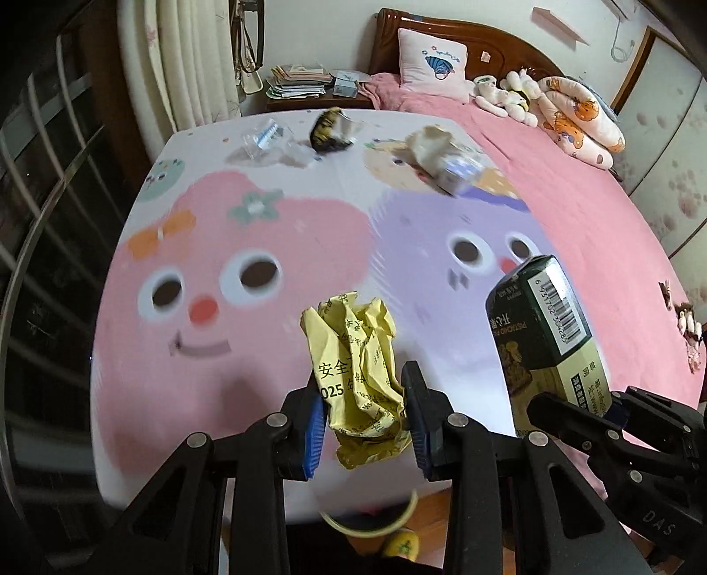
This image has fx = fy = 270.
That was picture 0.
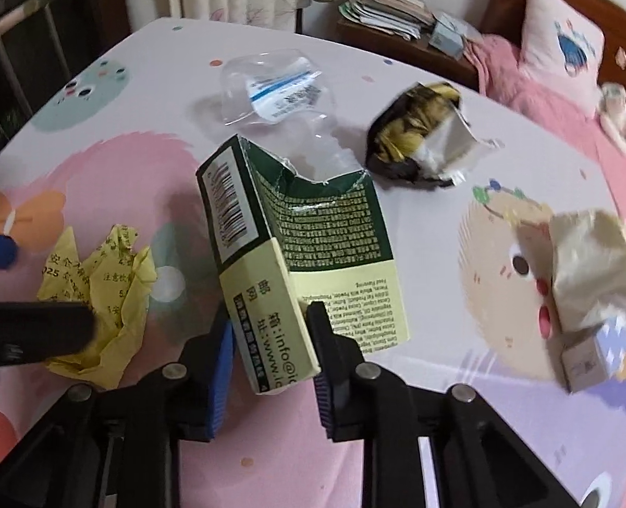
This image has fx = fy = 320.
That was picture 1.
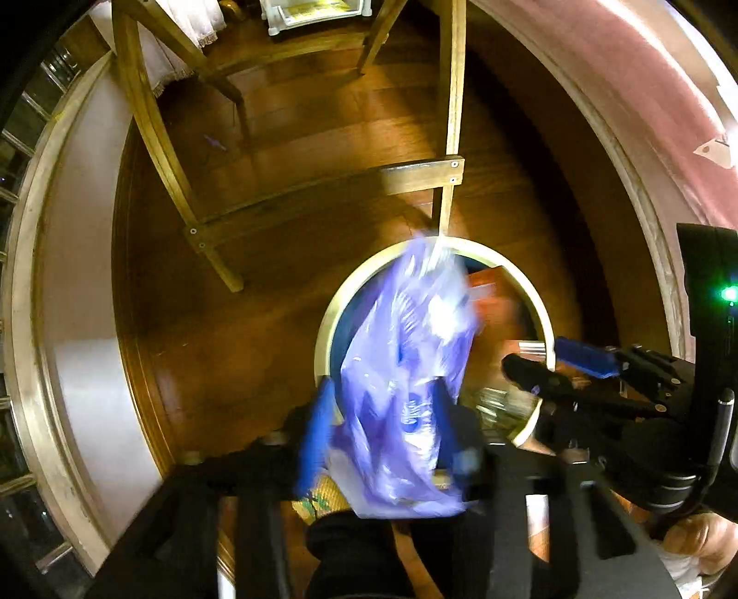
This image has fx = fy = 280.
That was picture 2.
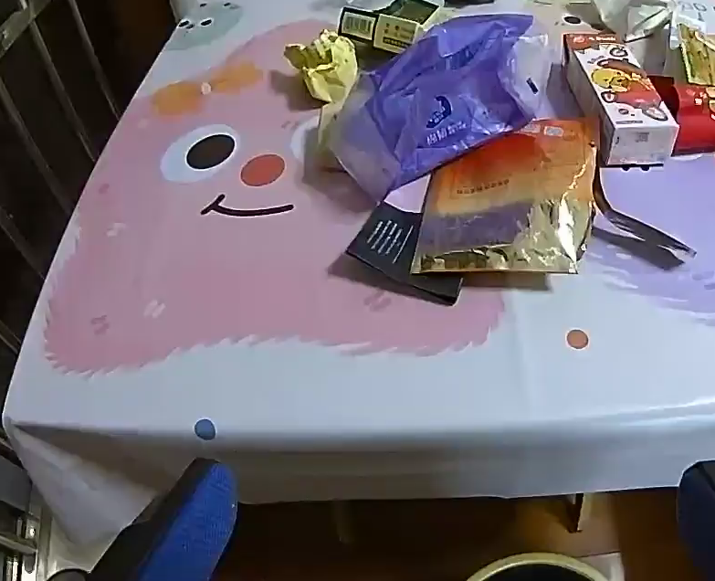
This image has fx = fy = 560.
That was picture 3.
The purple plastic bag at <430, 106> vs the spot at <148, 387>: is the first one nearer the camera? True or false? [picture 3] False
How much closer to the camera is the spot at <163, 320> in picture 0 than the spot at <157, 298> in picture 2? 0.205m
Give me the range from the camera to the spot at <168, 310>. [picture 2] Roughly 0.439m
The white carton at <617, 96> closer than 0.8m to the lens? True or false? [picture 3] True
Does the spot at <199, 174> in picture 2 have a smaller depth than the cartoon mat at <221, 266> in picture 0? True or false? False
